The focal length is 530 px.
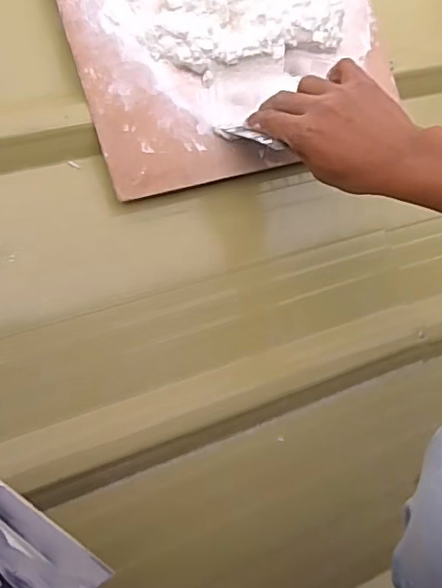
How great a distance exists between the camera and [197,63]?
1.619 ft

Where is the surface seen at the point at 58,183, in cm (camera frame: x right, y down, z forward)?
(-14.6, -9.9, 47.1)

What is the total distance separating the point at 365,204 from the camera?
583mm

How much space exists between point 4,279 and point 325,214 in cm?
32.9

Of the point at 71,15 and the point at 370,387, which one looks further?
the point at 370,387

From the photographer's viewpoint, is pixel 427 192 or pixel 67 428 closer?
pixel 427 192

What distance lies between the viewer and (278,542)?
0.52 m

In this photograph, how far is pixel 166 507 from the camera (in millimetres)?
484

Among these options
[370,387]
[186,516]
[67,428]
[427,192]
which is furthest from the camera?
[370,387]

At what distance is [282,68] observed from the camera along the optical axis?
1.732 ft

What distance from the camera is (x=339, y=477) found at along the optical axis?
0.53 m

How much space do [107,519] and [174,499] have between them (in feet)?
0.21

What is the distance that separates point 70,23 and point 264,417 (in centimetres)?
40.4

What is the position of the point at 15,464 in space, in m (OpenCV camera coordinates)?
(-0.167, 0.139, 0.414)

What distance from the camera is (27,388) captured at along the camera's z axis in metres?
0.44

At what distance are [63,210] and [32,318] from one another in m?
0.10

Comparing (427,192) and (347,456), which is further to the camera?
(347,456)

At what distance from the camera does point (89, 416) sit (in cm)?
46.1

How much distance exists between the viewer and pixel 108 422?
0.47m

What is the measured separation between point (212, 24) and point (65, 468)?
1.368ft

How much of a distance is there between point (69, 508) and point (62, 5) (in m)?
0.44

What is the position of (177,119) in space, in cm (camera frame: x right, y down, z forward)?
(-4.0, -15.9, 49.3)

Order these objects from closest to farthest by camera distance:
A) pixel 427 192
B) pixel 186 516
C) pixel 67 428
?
pixel 427 192
pixel 67 428
pixel 186 516
